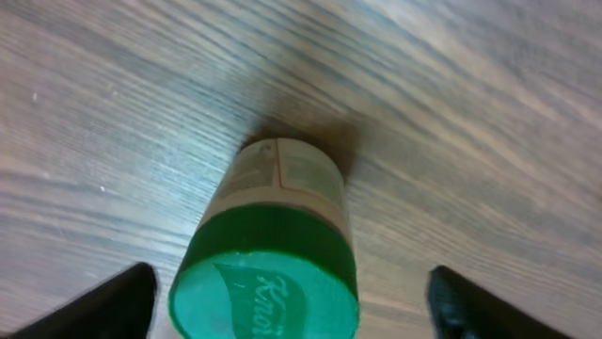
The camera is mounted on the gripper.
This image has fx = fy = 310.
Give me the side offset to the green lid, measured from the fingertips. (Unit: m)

left: 0.009 meters

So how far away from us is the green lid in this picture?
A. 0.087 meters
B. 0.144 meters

A

